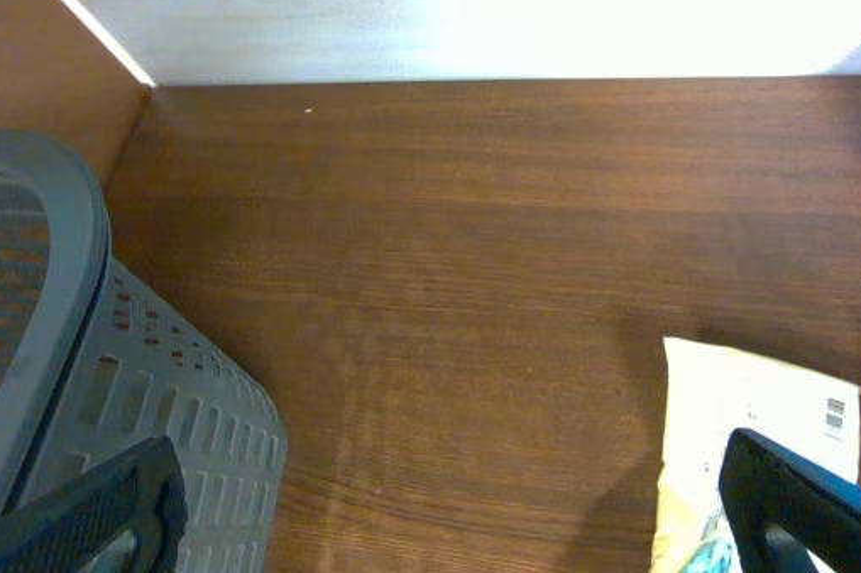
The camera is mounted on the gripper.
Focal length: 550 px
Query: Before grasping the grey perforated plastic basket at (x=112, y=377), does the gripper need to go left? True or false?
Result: True
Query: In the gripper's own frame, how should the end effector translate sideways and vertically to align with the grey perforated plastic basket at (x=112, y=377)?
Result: 14.0 cm to the left, 6.6 cm down
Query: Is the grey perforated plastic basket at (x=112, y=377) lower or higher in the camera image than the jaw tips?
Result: Higher
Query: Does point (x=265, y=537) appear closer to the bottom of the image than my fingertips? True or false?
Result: True
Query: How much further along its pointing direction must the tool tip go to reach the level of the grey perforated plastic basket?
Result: About 11.0 cm
